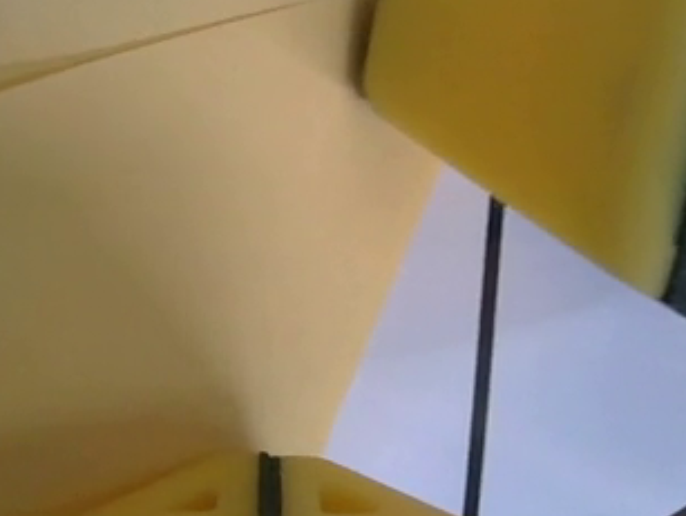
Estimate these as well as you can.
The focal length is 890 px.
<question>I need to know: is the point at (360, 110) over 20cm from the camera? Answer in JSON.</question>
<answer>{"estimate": false}</answer>
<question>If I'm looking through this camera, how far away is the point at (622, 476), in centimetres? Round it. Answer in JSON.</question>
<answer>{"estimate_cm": 17}</answer>
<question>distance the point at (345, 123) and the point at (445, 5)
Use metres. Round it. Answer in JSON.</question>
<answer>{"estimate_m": 0.02}</answer>
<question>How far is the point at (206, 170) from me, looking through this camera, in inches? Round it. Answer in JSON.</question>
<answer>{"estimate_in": 4}</answer>
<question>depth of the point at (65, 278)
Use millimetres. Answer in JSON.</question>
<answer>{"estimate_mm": 81}</answer>
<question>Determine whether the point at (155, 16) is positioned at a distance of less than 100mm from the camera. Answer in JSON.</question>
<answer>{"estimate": true}</answer>
